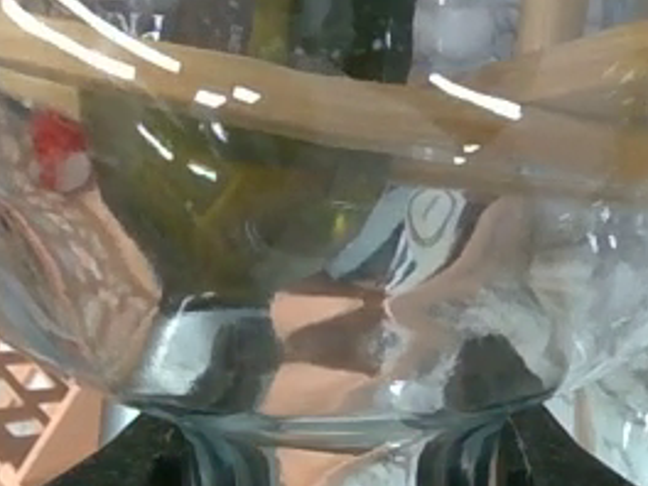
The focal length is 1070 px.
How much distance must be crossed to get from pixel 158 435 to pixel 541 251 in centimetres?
4.6

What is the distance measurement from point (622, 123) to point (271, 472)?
1.88 inches

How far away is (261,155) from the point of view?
8.4 centimetres

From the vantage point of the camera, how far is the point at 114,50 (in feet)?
0.27

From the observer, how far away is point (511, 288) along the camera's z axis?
9.2 cm

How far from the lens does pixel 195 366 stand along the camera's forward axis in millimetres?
94

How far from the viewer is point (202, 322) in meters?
0.09

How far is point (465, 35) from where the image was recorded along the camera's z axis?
0.08 meters

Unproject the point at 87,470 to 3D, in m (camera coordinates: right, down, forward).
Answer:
(-0.023, 0.022, 0.105)

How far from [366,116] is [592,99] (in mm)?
19

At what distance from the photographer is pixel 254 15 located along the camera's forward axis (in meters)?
0.08

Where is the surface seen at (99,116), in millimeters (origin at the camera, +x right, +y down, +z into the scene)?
(-18, -10, 85)

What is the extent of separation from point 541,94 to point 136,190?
0.110 ft

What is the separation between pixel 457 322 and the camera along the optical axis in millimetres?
93

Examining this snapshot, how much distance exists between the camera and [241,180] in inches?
3.36

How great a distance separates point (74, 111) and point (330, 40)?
2.1 centimetres

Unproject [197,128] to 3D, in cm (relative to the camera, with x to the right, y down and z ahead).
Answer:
(-1.0, -0.9, 8.4)
